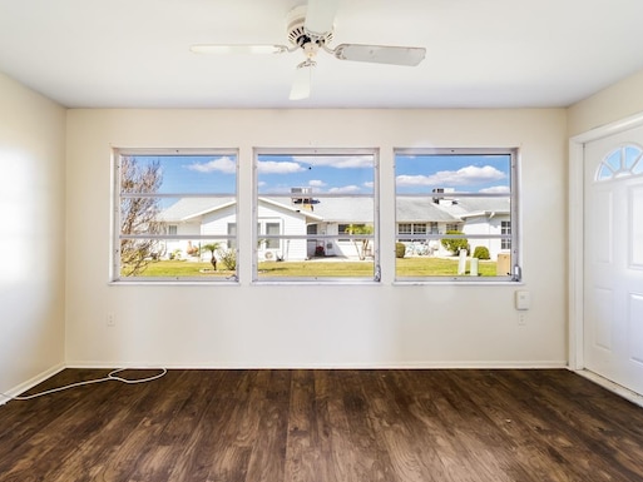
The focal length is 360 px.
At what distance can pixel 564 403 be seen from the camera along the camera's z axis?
2.72 meters

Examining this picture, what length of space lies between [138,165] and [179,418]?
8.06 ft

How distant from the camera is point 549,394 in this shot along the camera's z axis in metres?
2.87

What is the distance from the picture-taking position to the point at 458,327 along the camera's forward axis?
3.47 m

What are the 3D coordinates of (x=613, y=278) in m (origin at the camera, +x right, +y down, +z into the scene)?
(2.49, 0.32, 3.05)

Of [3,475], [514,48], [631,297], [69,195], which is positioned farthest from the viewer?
[69,195]

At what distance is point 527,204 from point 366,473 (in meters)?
2.87

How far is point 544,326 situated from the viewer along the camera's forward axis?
348 centimetres

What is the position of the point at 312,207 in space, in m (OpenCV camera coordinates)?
(-0.09, -0.34, 3.61)

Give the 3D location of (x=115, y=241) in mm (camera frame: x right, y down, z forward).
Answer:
(-2060, 2, 3541)

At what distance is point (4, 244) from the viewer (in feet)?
8.97

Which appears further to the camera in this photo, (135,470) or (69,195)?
(69,195)

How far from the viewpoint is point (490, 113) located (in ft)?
11.5

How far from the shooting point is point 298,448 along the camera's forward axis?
6.96 feet

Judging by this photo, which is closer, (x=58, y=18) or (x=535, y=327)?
(x=58, y=18)

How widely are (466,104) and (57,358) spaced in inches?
179

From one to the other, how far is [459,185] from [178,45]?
2.75m

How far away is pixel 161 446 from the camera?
2.14 meters

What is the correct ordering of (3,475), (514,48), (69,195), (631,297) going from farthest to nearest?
(69,195)
(631,297)
(514,48)
(3,475)

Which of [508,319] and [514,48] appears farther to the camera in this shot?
[508,319]

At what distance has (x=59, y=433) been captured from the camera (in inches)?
89.6

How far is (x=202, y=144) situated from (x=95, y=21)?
4.75 ft

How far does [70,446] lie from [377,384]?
222 centimetres
